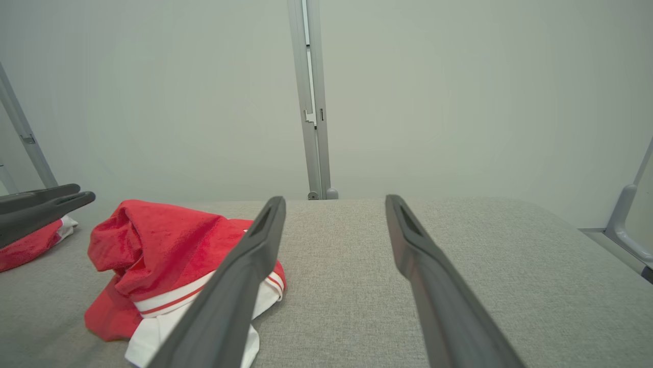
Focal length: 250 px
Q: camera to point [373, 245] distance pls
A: In this image, the depth of point [373, 245] is roughly 348 mm.
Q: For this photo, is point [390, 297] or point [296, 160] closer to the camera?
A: Out of point [390, 297] and point [296, 160], closest to the camera is point [390, 297].
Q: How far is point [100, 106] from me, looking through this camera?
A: Measured from the camera, point [100, 106] is 785 mm away.
